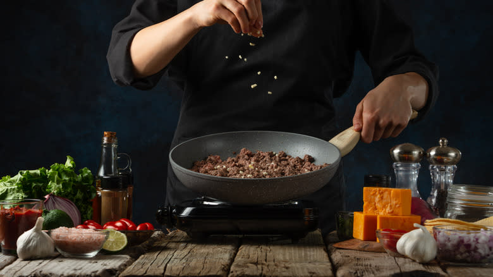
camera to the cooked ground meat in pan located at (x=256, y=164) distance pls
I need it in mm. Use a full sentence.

From where the picture was taken, the cooked ground meat in pan located at (x=256, y=164) is about 1301 millimeters away.

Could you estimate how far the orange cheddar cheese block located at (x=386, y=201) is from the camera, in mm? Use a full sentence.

Measured from the camera, the orange cheddar cheese block located at (x=386, y=201) is 1237 millimeters away.

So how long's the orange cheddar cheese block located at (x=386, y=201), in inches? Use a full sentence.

Taking its longest dimension, the orange cheddar cheese block located at (x=386, y=201) measures about 2.9 inches.

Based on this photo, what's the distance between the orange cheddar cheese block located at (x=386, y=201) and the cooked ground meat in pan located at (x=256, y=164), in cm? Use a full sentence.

The real-world distance between the orange cheddar cheese block located at (x=386, y=201) and the cooked ground meat in pan located at (x=256, y=164) is approximately 21.7 centimeters.

